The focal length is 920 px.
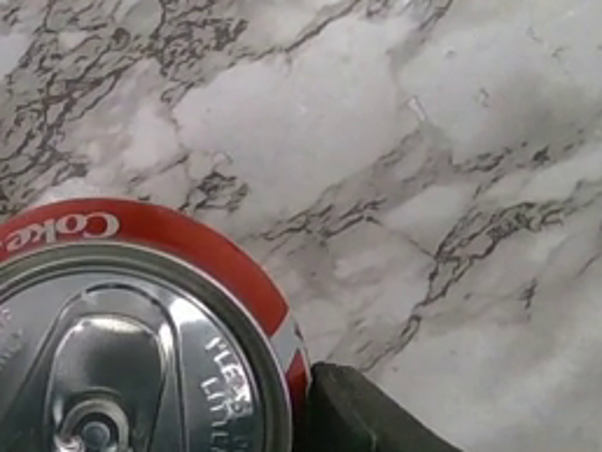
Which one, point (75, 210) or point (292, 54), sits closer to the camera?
point (75, 210)

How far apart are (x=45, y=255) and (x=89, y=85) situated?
0.120m

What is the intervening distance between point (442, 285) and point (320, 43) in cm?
7.0

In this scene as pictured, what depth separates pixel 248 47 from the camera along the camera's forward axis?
0.783 ft

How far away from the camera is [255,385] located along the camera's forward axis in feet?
0.409

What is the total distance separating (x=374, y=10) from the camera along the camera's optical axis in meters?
0.244

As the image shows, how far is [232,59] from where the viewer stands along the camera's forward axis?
238 mm

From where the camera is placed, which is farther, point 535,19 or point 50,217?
point 535,19

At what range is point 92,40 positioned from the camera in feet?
0.761

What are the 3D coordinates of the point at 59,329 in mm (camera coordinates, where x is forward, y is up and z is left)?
(120, -14, 33)

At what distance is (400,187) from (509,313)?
0.145ft

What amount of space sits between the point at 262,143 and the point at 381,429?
136 millimetres

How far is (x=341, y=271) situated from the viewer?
24.3 cm

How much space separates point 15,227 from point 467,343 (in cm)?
15.1

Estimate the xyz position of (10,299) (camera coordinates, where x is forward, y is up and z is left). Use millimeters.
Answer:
(120, -10, 39)

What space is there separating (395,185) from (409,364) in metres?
0.047

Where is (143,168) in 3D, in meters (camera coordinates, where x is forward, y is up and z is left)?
(0.235, 0.015, 0.041)

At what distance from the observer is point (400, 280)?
0.246 m

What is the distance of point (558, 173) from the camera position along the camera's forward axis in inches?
9.93

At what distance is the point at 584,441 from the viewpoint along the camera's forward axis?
0.254m
